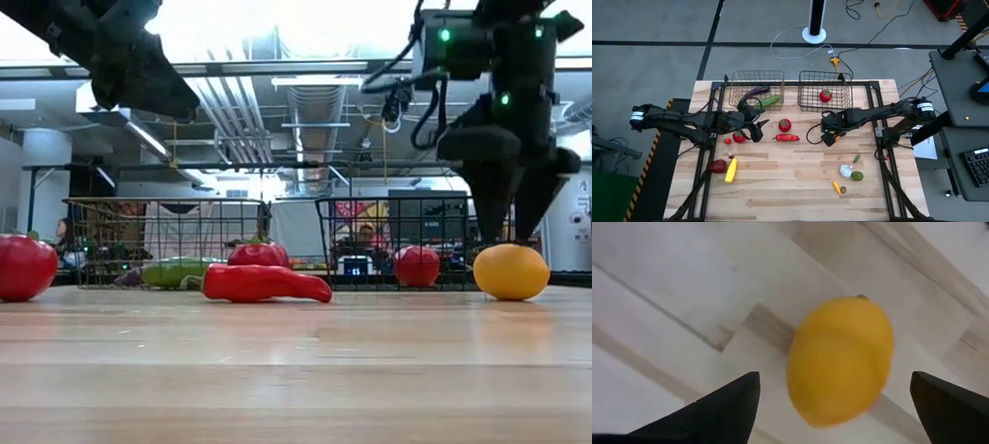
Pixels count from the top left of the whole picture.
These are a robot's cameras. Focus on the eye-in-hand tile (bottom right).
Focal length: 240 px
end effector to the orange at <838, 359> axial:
0.008 metres
